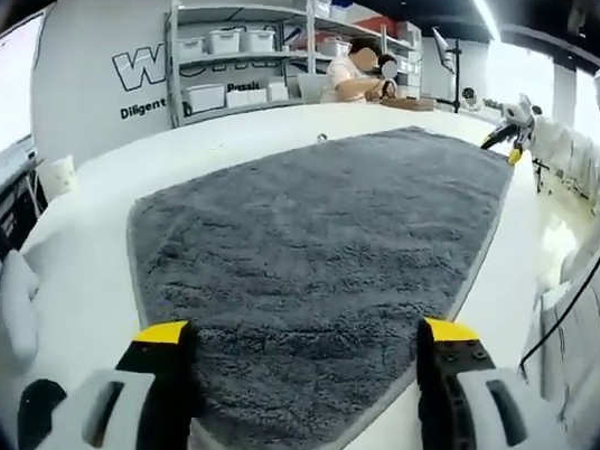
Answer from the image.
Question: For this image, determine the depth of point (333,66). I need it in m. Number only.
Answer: 1.41

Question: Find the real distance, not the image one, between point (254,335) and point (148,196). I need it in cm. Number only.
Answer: 27

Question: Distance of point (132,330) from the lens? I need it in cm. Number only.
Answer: 12

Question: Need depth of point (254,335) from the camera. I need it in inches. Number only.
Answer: 5

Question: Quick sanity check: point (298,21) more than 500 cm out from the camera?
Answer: No.

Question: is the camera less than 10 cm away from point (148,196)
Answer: No.

